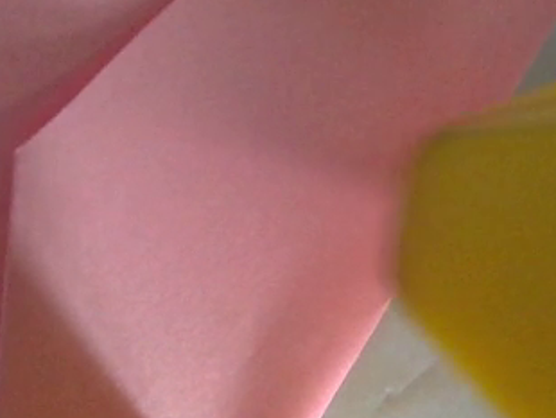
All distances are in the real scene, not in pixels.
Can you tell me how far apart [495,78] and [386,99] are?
0.020m

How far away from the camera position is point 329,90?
0.082 m

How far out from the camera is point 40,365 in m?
0.070

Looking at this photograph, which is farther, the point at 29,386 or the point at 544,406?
the point at 29,386

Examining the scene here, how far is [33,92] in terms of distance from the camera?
66 millimetres

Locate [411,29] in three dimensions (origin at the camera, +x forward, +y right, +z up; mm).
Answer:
(87, 15, 21)

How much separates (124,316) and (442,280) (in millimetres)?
34

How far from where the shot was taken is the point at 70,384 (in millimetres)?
72

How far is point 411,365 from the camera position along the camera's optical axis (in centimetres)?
10.3

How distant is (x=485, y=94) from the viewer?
98 millimetres

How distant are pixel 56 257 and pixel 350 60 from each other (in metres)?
0.040

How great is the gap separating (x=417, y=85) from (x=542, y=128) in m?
0.041

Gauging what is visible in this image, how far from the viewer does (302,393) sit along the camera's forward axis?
0.091 m

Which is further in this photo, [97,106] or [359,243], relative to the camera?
[359,243]

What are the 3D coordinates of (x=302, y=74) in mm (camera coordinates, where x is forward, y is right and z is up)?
(80, 2, 14)

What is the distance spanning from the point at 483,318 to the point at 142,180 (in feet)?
0.119

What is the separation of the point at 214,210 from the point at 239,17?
0.066 feet

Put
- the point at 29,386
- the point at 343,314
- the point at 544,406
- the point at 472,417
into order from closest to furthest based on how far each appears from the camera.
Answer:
the point at 544,406 → the point at 29,386 → the point at 343,314 → the point at 472,417

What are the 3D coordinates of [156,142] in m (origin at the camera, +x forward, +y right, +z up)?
(0.073, -0.012, 0.007)

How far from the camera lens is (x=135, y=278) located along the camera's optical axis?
7.3cm

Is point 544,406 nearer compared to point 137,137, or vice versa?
point 544,406

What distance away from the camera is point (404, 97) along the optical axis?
0.089 m

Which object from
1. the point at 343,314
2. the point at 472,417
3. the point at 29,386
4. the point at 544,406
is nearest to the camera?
the point at 544,406
